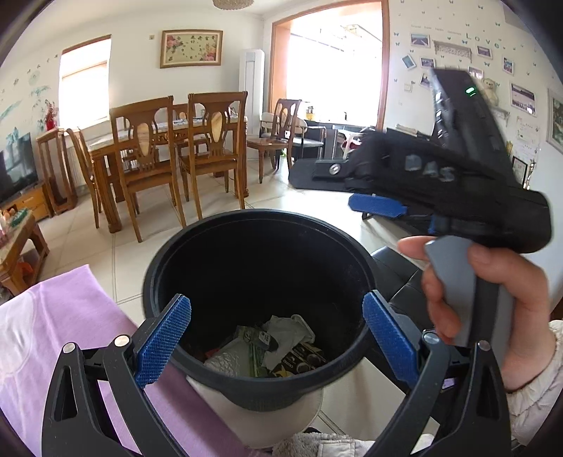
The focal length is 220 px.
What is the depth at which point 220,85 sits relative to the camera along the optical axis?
2.83 metres

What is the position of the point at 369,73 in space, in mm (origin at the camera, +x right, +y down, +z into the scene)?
(1923, -3351, 3296)

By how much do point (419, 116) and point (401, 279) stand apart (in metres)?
1.79

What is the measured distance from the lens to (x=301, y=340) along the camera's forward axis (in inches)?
14.70

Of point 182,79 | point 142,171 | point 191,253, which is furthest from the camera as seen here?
point 182,79

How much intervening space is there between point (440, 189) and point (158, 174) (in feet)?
5.51

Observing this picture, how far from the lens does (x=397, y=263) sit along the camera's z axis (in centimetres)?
64.7

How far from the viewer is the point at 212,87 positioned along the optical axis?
9.172 feet

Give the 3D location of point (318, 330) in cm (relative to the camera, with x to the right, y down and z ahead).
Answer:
(7.8, 18.0, 38.0)

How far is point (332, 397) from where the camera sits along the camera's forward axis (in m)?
0.55

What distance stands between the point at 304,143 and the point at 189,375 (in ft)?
9.33

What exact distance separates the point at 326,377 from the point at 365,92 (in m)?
4.98

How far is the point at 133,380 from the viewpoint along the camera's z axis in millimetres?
46

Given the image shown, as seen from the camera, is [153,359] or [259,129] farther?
[259,129]

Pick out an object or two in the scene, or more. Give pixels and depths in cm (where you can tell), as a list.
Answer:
- black round bin [253,253]: 37.8 cm
- purple cloth [70,316]

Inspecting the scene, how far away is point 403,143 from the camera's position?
77 mm

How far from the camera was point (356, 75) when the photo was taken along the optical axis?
3.58 metres

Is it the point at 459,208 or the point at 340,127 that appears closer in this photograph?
the point at 459,208
